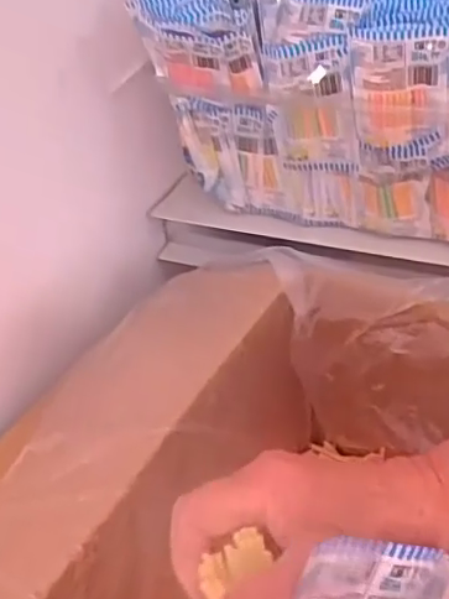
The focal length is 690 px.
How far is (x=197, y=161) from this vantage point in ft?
1.899

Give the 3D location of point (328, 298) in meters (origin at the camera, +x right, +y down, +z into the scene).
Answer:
(0.072, -0.001, 0.479)

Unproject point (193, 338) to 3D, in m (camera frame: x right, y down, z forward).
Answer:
(-0.021, 0.026, 0.483)

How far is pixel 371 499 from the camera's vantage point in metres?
0.308

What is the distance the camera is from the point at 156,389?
45.0 centimetres

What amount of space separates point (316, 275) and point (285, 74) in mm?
144

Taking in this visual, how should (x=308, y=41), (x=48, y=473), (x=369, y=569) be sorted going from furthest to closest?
(x=308, y=41)
(x=48, y=473)
(x=369, y=569)

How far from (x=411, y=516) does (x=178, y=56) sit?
0.331 meters

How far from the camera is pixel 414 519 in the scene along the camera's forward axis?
0.987 feet

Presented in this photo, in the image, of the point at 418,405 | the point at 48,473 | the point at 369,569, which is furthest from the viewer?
the point at 418,405

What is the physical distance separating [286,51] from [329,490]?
296mm

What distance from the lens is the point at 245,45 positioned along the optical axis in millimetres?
450

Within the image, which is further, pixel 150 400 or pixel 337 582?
pixel 150 400

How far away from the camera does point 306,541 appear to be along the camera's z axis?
296 mm

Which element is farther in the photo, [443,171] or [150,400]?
[443,171]

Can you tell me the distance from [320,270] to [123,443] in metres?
0.189

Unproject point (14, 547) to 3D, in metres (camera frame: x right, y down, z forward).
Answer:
(-0.106, 0.125, 0.374)

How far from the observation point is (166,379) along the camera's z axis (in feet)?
1.496

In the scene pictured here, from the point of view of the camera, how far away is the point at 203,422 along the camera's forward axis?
0.435m

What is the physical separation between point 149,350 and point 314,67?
22.9 cm

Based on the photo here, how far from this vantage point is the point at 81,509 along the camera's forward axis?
1.264 feet

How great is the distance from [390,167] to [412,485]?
257 mm
